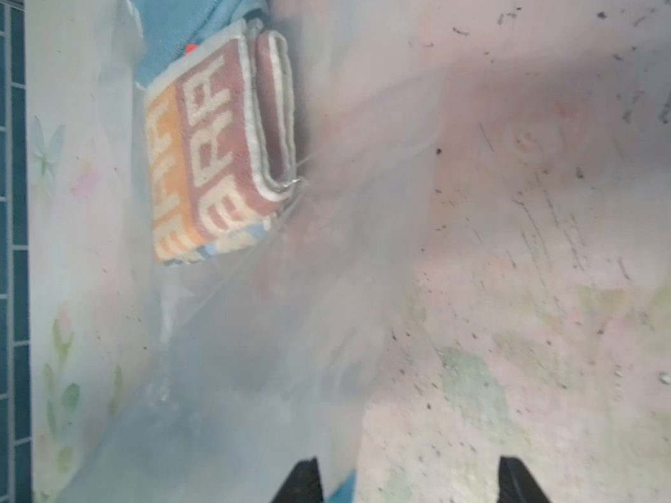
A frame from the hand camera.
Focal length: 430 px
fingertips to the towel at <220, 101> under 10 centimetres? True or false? false
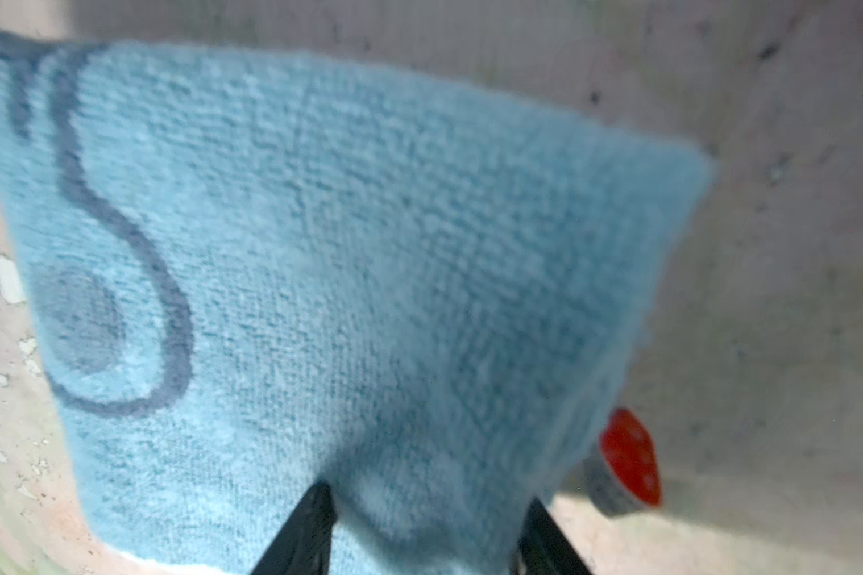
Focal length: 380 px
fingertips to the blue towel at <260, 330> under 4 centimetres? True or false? false
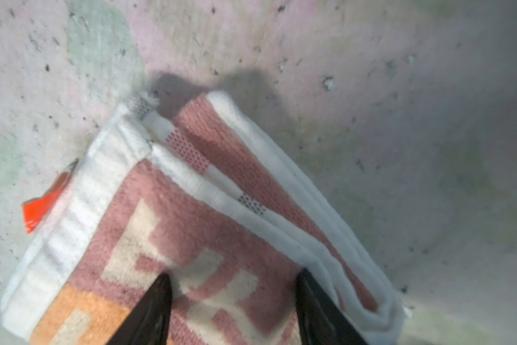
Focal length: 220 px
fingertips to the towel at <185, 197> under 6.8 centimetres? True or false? true
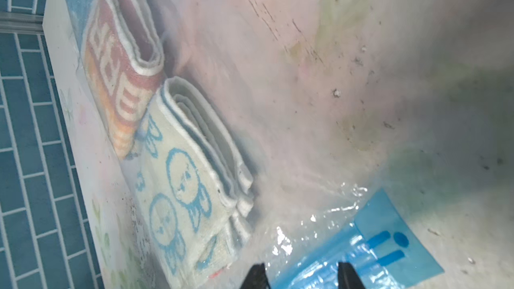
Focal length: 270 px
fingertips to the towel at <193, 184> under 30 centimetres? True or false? true
